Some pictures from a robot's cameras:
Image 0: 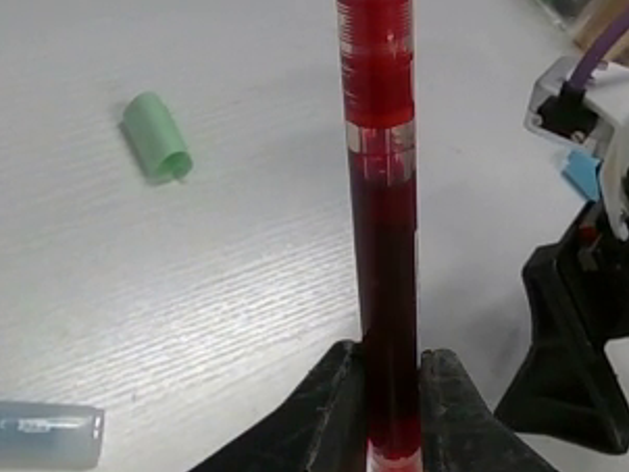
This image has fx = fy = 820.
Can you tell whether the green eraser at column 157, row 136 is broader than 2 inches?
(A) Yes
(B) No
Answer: B
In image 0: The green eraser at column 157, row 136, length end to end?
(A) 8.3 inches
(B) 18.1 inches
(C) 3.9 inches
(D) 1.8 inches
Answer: D
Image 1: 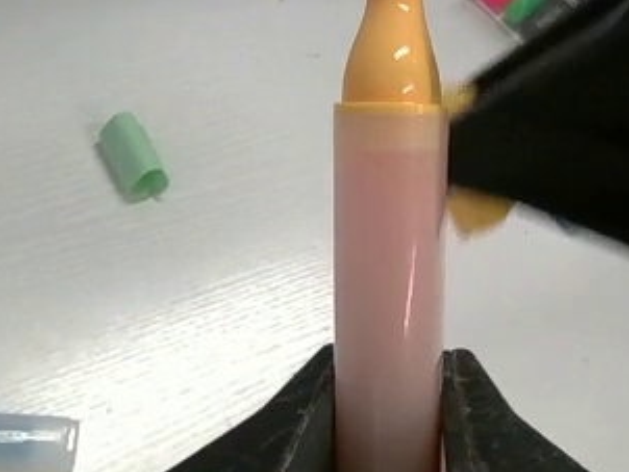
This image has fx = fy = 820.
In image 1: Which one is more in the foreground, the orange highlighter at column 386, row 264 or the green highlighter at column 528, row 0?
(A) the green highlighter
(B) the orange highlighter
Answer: B
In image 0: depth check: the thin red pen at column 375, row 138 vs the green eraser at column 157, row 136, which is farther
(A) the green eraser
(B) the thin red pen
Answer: A
